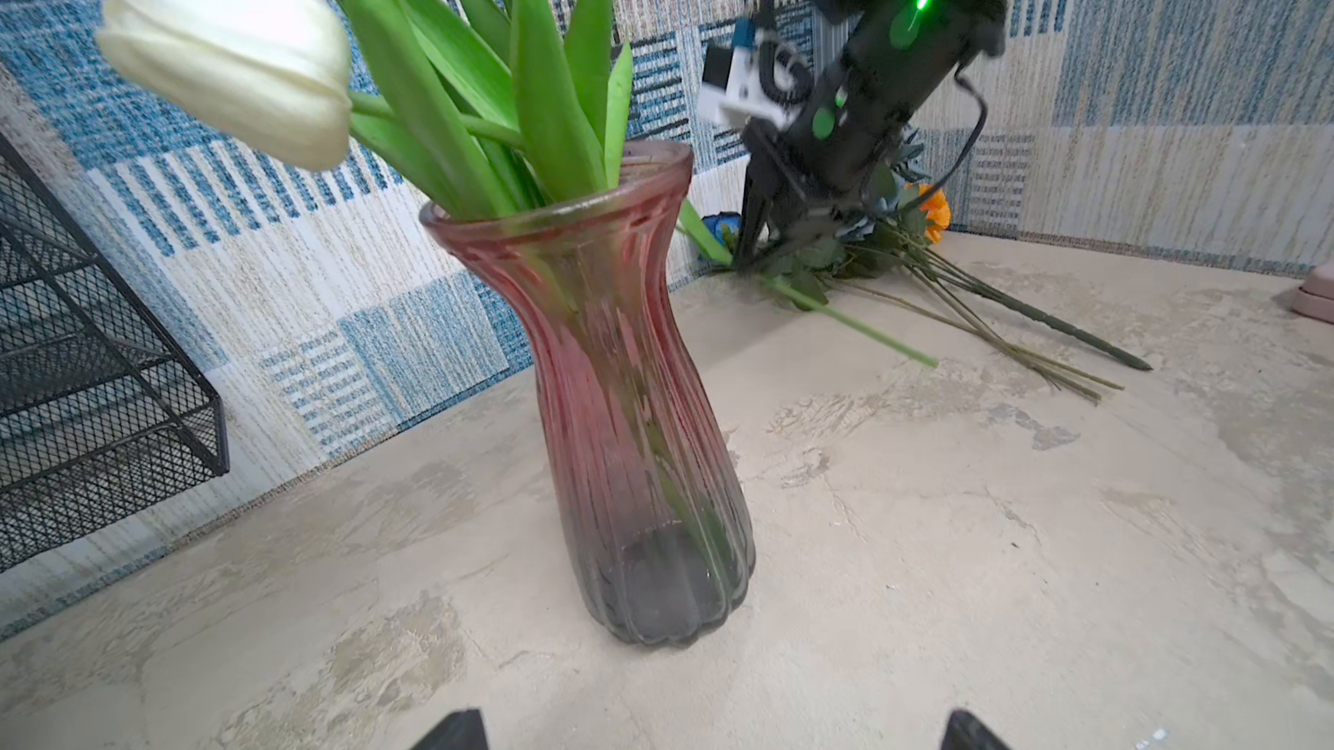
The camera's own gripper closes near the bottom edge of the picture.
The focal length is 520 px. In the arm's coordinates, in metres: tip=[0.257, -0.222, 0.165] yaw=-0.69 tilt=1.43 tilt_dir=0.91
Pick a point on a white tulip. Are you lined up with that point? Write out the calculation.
White tulip: at (248, 62)
Going straight down, the gripper lands: below the picture
Error right in the picture: about -0.067 m
Error up in the picture: about 0.072 m
Picture right, in the arm's axes = (cos(yaw), sin(yaw)) = (cos(-0.69), sin(-0.69)) = (0.771, -0.637)
Picture up, in the arm's axes = (-sin(yaw), cos(yaw)) = (0.637, 0.771)
Move = error right * picture right + error up * picture up = -0.067 * (0.771, -0.637) + 0.072 * (0.637, 0.771) = (-0.006, 0.098) m
New position = tip + move = (0.257, -0.222) + (-0.006, 0.098) = (0.251, -0.124) m
Distance to move = sqrt((-0.006)^2 + 0.098^2) = 0.098 m
Lined up (within 0.02 m)? 0.098 >= 0.02, so no
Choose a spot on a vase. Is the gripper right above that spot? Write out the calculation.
Vase: at (652, 506)
Going straight down, the gripper lands: below the picture
Error right in the picture: about -0.033 m
Error up in the picture: about 0.130 m
Picture right, in the arm's axes = (cos(yaw), sin(yaw)) = (cos(-0.69), sin(-0.69)) = (0.771, -0.637)
Picture up, in the arm's axes = (-sin(yaw), cos(yaw)) = (0.637, 0.771)
Move = error right * picture right + error up * picture up = -0.033 * (0.771, -0.637) + 0.130 * (0.637, 0.771) = (0.057, 0.121) m
New position = tip + move = (0.257, -0.222) + (0.057, 0.121) = (0.314, -0.101) m
Distance to move = sqrt(0.057^2 + 0.121^2) = 0.134 m
Lined up (within 0.02 m)? 0.134 >= 0.02, so no
